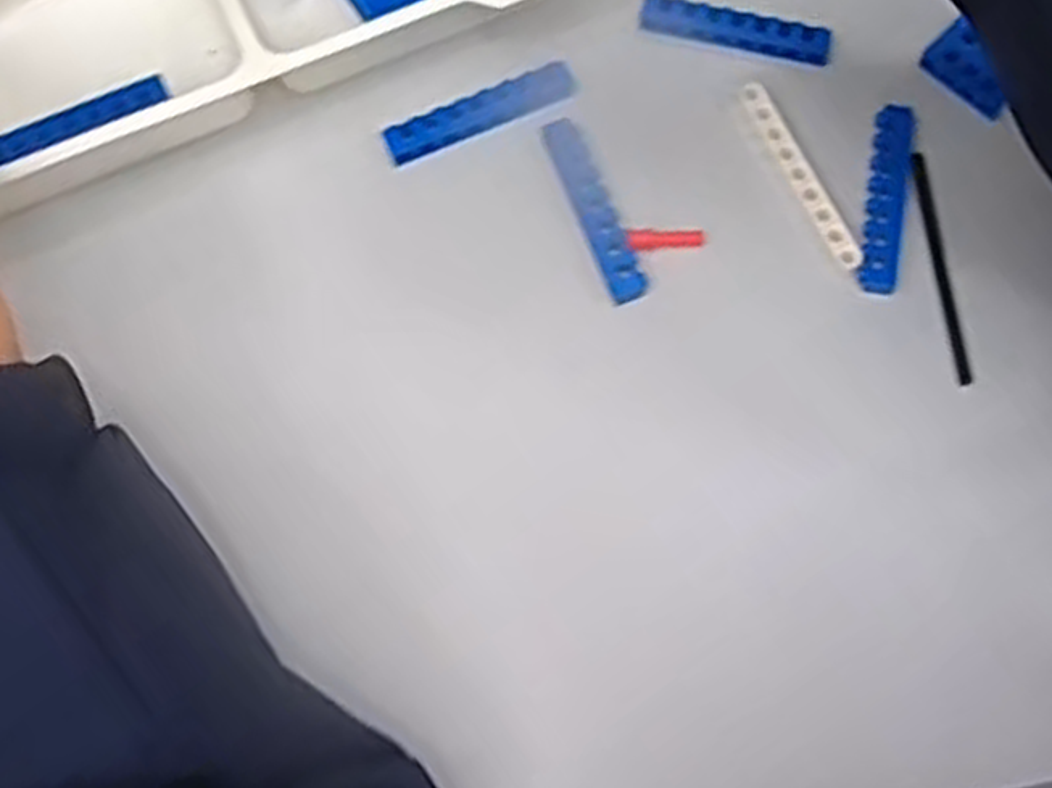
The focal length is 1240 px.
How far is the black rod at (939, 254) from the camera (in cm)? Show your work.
Edge pixels: (914, 151), (967, 386)
Actual size ≈ 7.5 cm
Size in the image = sqrt((967 - 914)^2 + (386 - 151)^2) = 241 px
Distance from the camera = focal length * actual size / size in the image = 1240 * 7.5 / 241 = 38.6 cm
